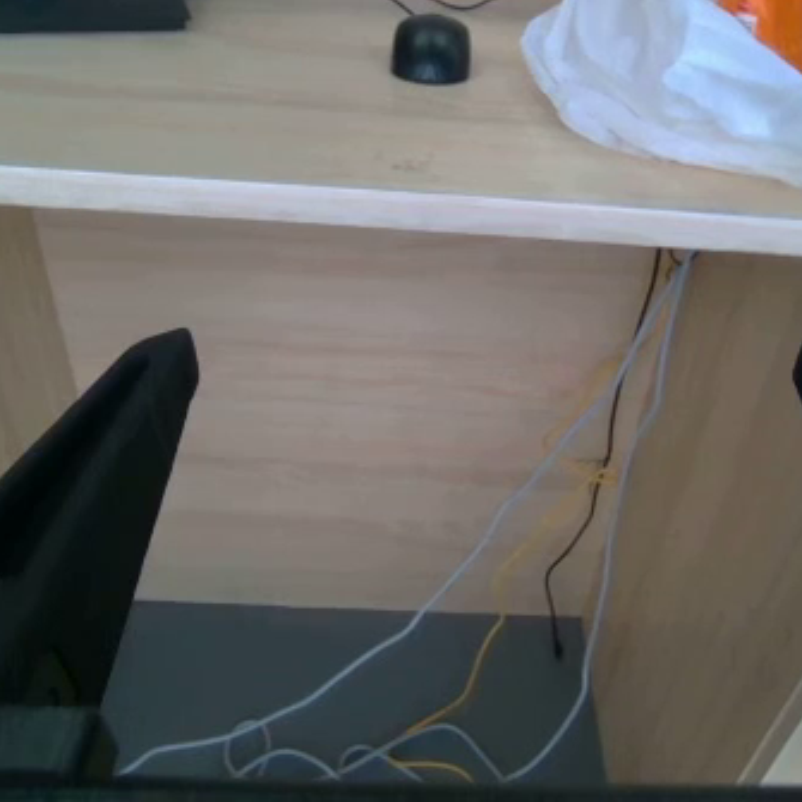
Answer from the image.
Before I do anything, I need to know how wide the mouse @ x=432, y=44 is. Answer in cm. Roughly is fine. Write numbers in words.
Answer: five centimetres
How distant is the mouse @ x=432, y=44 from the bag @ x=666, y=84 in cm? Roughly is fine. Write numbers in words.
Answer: twenty centimetres
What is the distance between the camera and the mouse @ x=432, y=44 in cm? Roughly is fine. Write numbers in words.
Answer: forty-nine centimetres
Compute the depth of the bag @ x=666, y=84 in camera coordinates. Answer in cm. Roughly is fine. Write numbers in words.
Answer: thirty-four centimetres
